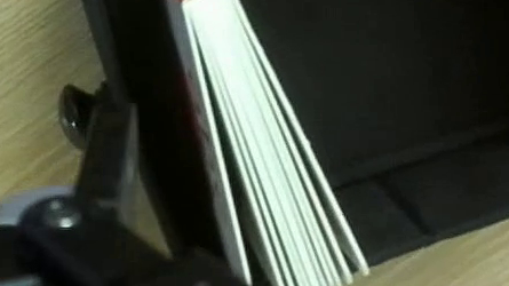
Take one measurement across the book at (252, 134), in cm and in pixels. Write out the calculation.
Actual size ≈ 2.8 cm
Opposite edges: (203, 158), (295, 115)
Size in pixels = √((295 - 203)² + (158 - 115)²) = 102 px
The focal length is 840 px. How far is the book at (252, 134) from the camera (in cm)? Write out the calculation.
Depth = focal length · actual size / size in pixels = 840 · 2.8 / 102 = 23.1 cm
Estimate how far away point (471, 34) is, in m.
0.330
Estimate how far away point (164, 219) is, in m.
0.272
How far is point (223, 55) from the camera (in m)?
0.218
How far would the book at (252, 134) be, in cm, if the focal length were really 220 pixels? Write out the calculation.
Depth = focal length · actual size / size in pixels = 220 · 2.8 / 102 = 6.0 cm
